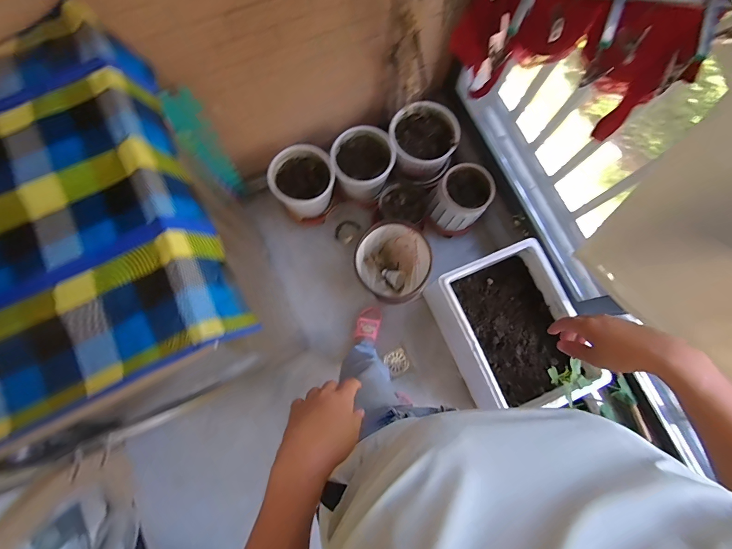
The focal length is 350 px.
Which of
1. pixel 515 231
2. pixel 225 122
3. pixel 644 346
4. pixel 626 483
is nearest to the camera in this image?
pixel 626 483

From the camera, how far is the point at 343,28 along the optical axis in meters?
0.973

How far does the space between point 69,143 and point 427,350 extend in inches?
45.76

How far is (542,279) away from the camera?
3.648ft

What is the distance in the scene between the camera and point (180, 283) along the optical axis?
1.646ft

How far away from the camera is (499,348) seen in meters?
1.109

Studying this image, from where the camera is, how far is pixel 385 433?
1.460 feet

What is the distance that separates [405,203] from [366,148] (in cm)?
23.1

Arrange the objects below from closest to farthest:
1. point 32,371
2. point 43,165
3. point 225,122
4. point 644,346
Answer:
1. point 644,346
2. point 32,371
3. point 43,165
4. point 225,122

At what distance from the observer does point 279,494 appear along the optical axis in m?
0.306

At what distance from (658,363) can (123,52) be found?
0.910 metres

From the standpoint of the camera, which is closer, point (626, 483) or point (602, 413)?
point (626, 483)

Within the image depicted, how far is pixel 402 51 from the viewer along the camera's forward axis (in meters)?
1.051

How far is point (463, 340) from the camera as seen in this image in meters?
1.054

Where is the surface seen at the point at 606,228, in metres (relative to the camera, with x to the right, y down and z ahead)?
(0.364, -0.070, 0.525)

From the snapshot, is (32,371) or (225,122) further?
(225,122)

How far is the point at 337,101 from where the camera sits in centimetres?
122.1

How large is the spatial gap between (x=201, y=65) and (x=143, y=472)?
132.9 centimetres

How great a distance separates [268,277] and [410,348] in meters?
0.593

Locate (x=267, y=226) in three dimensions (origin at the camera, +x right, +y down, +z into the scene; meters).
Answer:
(-0.374, -0.182, 1.314)

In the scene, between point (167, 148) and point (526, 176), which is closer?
point (167, 148)

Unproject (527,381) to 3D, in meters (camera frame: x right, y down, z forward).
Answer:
(0.506, 0.335, 1.088)

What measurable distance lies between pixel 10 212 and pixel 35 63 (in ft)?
0.859
